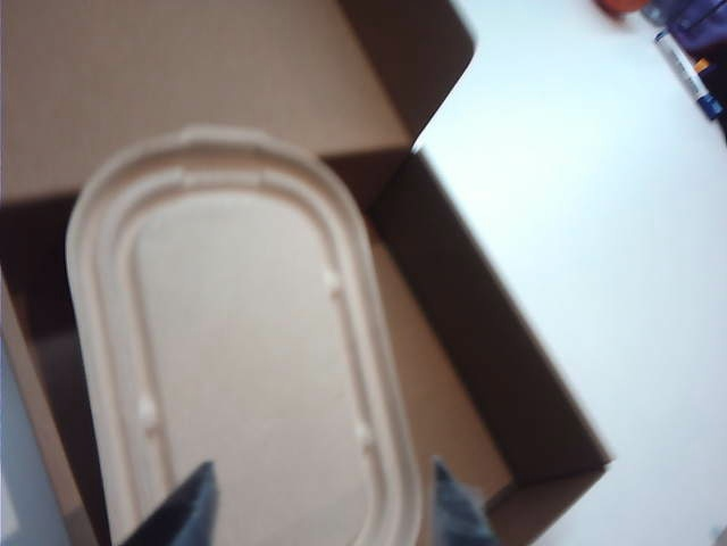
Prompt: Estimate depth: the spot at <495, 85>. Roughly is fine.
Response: Approx. 48 cm.

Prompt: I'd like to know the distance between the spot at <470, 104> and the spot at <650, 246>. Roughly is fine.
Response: Approx. 21 cm.

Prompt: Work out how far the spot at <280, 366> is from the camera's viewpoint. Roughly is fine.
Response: Approx. 22 cm.

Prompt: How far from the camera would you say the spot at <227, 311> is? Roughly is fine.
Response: Approx. 21 cm.

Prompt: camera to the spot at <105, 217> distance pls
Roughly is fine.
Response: Approx. 18 cm.

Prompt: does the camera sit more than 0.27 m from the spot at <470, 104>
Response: Yes.

